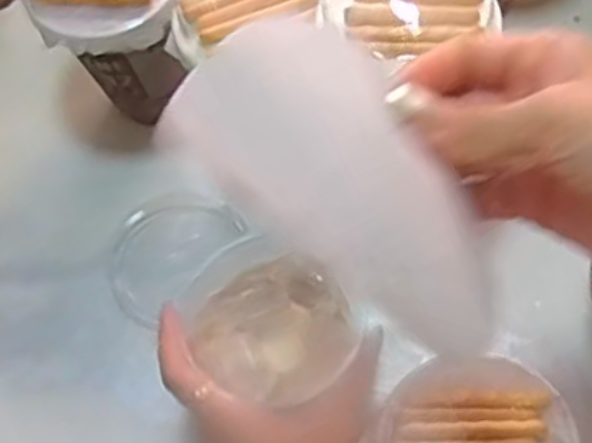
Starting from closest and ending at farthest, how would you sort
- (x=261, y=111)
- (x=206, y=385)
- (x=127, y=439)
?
(x=261, y=111)
(x=206, y=385)
(x=127, y=439)

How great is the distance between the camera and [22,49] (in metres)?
0.609

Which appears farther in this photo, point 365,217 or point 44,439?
point 44,439

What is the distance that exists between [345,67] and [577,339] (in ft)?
0.981

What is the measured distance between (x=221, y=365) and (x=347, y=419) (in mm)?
69

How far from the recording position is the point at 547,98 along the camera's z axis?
27.7 cm

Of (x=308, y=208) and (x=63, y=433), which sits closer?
(x=308, y=208)

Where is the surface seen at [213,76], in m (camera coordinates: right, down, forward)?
(-0.023, -0.041, 0.251)

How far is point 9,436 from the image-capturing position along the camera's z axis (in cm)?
52.7

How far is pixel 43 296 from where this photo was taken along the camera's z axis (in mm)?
564

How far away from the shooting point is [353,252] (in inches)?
10.86

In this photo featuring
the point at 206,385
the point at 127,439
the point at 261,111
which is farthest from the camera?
the point at 127,439

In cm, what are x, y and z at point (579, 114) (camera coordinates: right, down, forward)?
(8.9, -3.4, 27.3)

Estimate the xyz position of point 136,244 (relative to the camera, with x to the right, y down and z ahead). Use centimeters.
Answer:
(-10.0, 1.5, 56.6)

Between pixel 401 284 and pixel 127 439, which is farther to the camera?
pixel 127 439

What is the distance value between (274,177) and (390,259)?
4.6cm

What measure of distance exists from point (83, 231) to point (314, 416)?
230 mm

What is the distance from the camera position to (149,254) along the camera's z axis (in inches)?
22.15

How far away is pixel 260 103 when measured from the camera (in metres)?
0.257

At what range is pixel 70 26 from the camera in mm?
499

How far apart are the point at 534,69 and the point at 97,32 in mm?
277

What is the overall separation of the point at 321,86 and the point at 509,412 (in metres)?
0.200

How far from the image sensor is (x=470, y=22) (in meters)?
0.434
